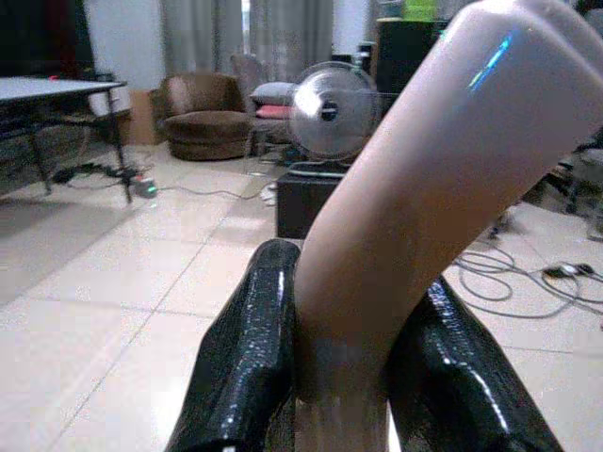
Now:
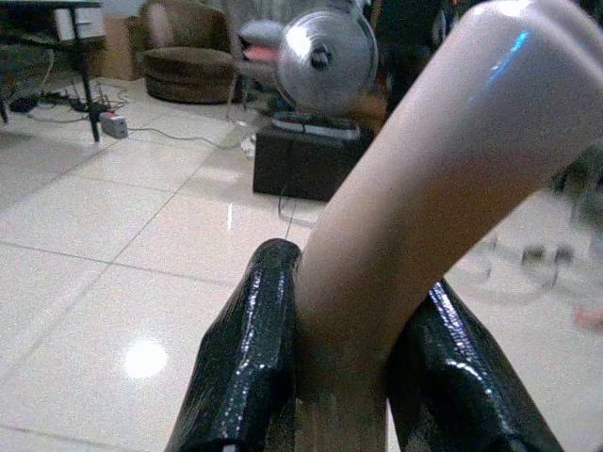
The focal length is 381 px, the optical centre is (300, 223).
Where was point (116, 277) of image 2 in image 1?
[158, 323]
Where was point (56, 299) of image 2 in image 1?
[106, 347]
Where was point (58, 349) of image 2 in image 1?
[113, 392]
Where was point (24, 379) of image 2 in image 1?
[86, 421]
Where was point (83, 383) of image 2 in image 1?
[138, 421]
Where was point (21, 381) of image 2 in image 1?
[83, 422]
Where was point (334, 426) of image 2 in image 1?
on the gripper
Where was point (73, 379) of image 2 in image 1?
[129, 417]
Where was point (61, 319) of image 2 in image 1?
[113, 364]
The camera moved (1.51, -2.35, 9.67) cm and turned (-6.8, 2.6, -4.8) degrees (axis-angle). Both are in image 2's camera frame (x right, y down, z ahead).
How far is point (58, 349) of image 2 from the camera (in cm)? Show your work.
Same point in image 1: (113, 392)
Lens distortion: small
With the camera's turn undone = (113, 392) rotated by (6.8, -2.6, 4.8) degrees = (88, 327)
Parallax in x = 88 - 58 = 30 px
Pixels from centre = 88 - 300 = -212 px
Depth = (focal length × move right - pixels from centre × move ahead) / parallax = (381 × 1.51 - (-212) × 9.67) / 30 = (575.31 - (-2050.04)) / 30 = 2625.35 / 30 = 87.5 cm
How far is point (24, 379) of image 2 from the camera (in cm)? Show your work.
Same point in image 1: (86, 421)
Lens distortion: small
With the camera's turn undone = (86, 421) rotated by (6.8, -2.6, 4.8) degrees = (60, 353)
Parallax in x = 60 - 24 = 36 px
Pixels from centre = 60 - 300 = -240 px
Depth = (focal length × move right - pixels from centre × move ahead) / parallax = (381 × 1.51 - (-240) × 9.67) / 36 = (575.31 - (-2320.8)) / 36 = 2896.11 / 36 = 80.4 cm
